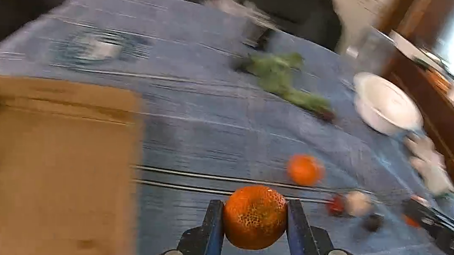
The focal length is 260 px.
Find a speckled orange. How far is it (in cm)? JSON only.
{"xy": [255, 217], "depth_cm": 10.8}
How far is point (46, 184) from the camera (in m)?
0.16
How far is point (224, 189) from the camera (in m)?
0.24
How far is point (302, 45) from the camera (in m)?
0.63
